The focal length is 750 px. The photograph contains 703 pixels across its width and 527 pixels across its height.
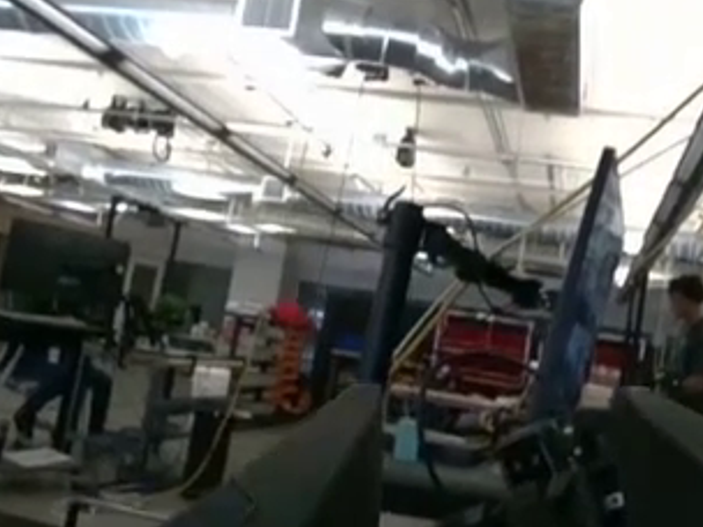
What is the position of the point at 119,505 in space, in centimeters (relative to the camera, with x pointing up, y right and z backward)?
(-119.3, -113.3, -378.5)

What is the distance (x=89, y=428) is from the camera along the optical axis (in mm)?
4077

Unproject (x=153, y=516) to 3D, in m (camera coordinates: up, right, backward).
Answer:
(-1.240, -0.955, -3.736)

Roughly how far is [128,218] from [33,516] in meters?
2.09

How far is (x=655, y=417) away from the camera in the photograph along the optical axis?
8.8 cm

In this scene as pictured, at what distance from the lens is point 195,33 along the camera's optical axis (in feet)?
10.98

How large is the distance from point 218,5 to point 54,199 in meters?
2.46

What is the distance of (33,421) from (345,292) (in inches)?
76.21

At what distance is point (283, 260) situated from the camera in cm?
502.1

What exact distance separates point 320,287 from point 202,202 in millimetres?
960

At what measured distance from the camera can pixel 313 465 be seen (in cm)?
7.8

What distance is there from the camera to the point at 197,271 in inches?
195.71

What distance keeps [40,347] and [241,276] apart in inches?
55.41

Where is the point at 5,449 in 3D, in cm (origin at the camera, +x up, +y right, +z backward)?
(-93.5, -171.5, -390.8)

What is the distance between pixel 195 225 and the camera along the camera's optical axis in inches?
198.94

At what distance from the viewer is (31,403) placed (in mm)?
4009

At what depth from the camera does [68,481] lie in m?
3.89

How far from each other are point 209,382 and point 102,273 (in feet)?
2.62
